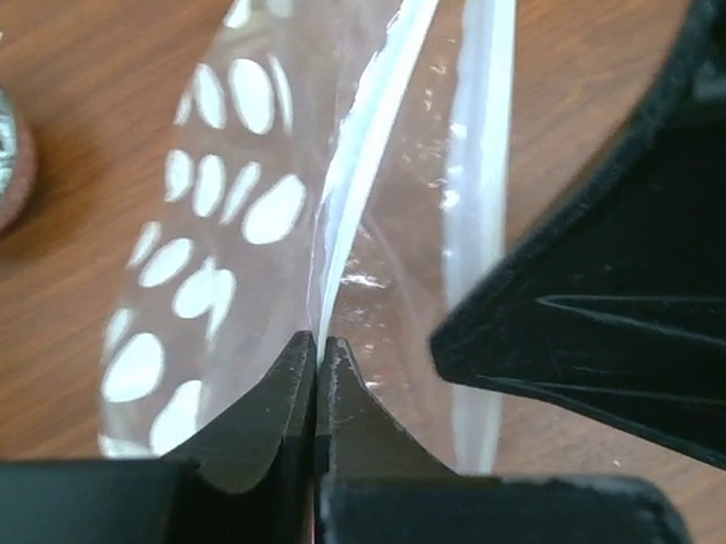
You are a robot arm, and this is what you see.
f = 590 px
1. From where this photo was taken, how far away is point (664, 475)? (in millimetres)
around 311mm
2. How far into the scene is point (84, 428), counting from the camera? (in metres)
around 0.35m
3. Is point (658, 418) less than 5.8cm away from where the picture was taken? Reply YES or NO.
NO
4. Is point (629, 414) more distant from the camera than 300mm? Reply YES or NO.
NO
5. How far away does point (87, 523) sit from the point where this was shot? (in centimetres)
around 3cm
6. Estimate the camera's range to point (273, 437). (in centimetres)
around 9cm
